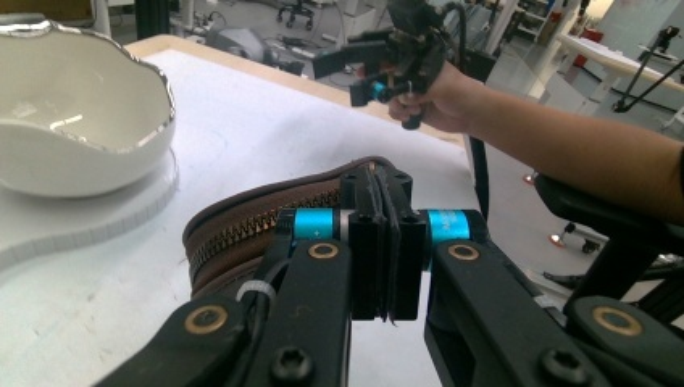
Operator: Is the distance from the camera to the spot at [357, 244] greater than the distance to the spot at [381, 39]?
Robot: no
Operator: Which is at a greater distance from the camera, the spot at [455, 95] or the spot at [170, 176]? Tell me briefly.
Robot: The spot at [455, 95] is farther.
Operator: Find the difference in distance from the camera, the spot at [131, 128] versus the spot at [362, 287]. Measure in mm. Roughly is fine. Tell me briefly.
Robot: 216mm, approximately.
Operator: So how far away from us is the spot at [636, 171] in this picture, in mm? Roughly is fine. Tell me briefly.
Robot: About 380mm from the camera.
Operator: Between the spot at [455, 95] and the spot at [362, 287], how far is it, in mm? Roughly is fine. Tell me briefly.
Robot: My estimate is 335mm.
